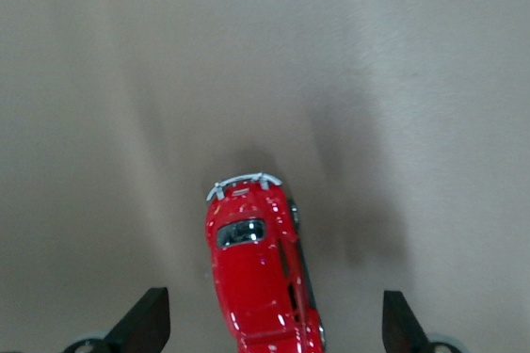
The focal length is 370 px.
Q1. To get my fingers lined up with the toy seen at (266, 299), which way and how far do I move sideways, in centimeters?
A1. Left 0.6 centimetres

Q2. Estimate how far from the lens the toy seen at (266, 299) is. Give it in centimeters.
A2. 16.6 centimetres

